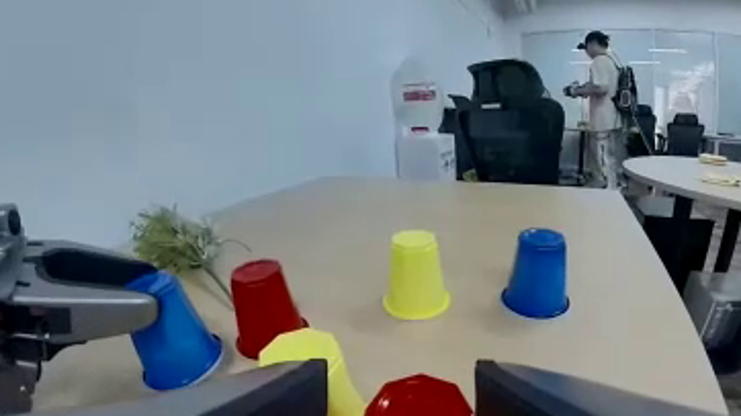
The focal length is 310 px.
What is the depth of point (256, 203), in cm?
84.6
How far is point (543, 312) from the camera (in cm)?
28.4
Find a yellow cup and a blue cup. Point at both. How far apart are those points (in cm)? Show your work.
Yellow cup: pixel (414, 294), depth ≈ 30.1 cm
Blue cup: pixel (537, 283), depth ≈ 28.2 cm
Offset in the image plane ≈ 12.0 cm
Depth offset = 30.1 - 28.2 = 1.9 cm
Distance = √(offset in the image plane² + depth offset²) = √(12.0² + 1.9²) = 12.1 cm
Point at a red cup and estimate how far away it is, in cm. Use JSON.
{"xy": [260, 294], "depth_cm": 25.1}
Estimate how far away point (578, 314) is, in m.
0.286
